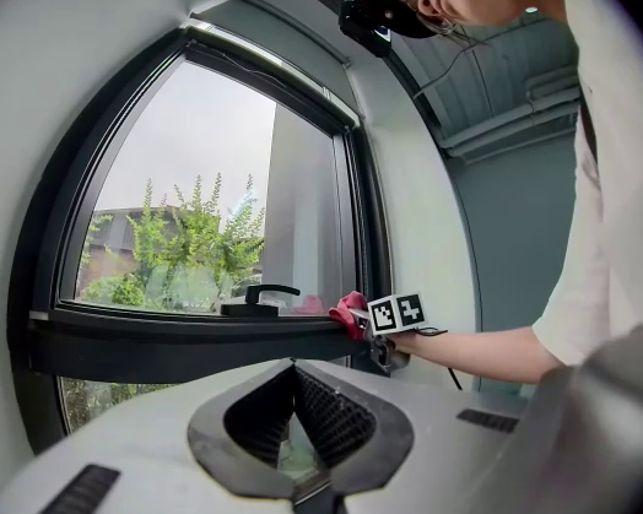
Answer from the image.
Q1. Please determine how far apart the cloth at pixel [346, 304] and pixel [214, 160] are.
A1. 0.497 meters

Q2. What's the distance from my viewpoint to the cloth at pixel [346, 304]?
A2. 0.480 meters

Q3. the depth at pixel [214, 160]?
A3. 0.373 meters

Q4. Depth-wise, pixel [167, 383] or pixel [369, 368]: which comes first?
A4. pixel [167, 383]

